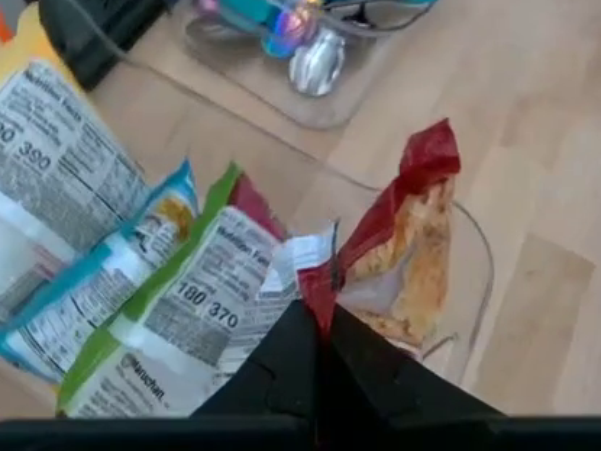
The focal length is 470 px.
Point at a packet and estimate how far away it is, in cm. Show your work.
Pixel: (76, 305)
Endpoints: (14, 362), (198, 207)
Span in pixels = √((198 − 14)² + (362 − 207)²) = 241 px
True span ≈ 10.1 cm
Distance from the camera = focal length × true span / span in pixels = 470 × 10.1 / 241 = 19.7 cm
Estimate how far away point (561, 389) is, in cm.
27.6
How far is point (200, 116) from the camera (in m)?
0.313
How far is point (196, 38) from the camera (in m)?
0.333
